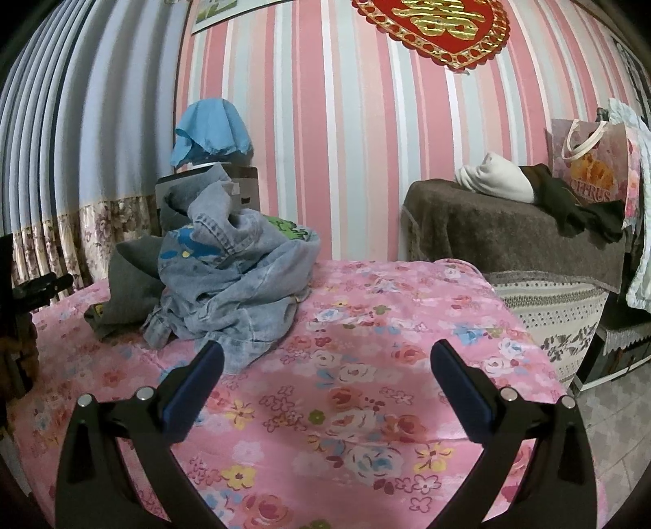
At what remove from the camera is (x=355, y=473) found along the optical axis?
12.6 cm

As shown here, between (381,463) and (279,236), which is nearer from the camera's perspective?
(381,463)

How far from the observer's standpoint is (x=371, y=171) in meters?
0.958

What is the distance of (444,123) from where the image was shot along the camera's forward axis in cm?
81.9

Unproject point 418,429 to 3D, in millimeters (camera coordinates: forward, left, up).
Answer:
(154, -71, -124)

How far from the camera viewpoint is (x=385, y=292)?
41.2 centimetres

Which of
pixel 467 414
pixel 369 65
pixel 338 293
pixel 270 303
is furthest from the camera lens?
pixel 369 65

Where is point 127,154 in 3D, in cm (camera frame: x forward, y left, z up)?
(74.9, 86.5, 49.7)

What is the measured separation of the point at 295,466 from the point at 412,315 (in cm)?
25.1

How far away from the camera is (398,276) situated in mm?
478

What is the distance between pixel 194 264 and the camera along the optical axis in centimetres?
27.7

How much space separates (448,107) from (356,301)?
0.943 m

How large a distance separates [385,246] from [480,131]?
2.216 feet

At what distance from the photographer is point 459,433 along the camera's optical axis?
0.140m

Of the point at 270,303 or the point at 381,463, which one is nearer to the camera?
the point at 381,463

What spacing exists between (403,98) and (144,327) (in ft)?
3.656

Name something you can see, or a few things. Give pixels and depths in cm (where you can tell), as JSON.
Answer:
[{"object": "gift bag", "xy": [589, 171]}, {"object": "brown-covered sofa", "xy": [509, 231], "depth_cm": 46.4}, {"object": "jacket", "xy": [231, 285], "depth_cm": 27.1}]

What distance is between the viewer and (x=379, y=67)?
79.1 centimetres
